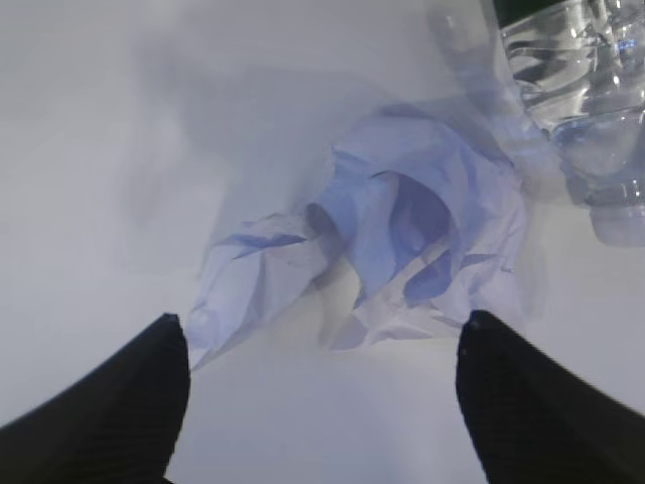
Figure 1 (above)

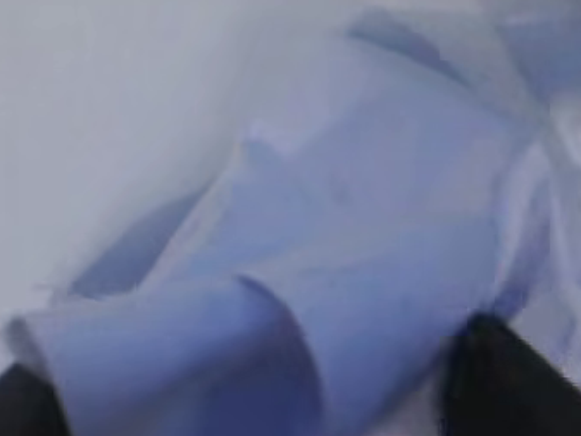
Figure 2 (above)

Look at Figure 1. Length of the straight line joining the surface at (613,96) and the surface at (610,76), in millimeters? Around 8 millimetres
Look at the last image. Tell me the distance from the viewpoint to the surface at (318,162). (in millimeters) Around 146 millimetres
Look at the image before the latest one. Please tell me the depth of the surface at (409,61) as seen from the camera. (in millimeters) Around 225 millimetres
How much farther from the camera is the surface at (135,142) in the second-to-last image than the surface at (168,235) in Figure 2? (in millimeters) 86 millimetres
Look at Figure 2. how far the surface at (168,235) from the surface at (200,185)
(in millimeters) Around 12 millimetres
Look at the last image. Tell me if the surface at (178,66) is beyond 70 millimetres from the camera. Yep
